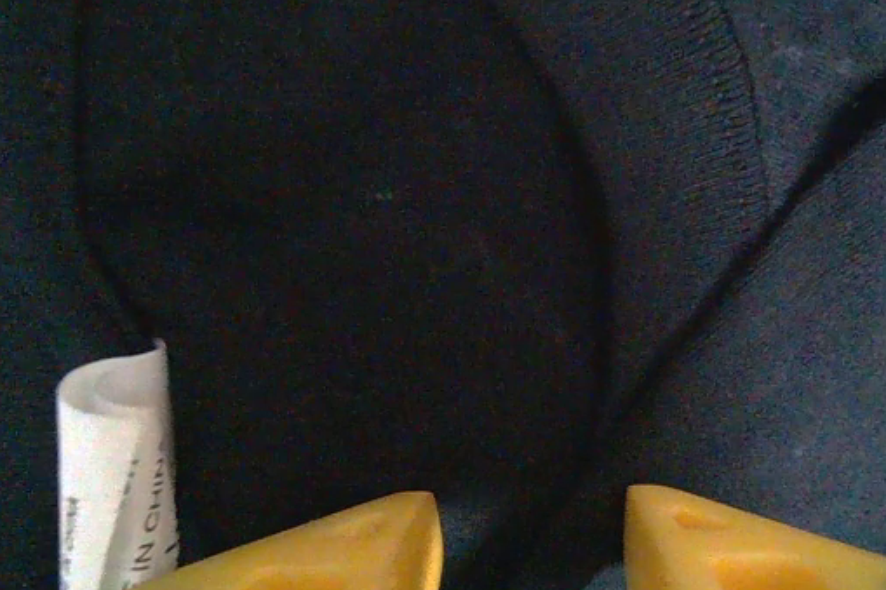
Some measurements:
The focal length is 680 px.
Q: How far must the end effector travel sideways and vertically to aim directly at the white label at (110, 486)? Give it in millimeters. Format: JSON Use signs: + is right and up.
A: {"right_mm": -48, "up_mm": 17}
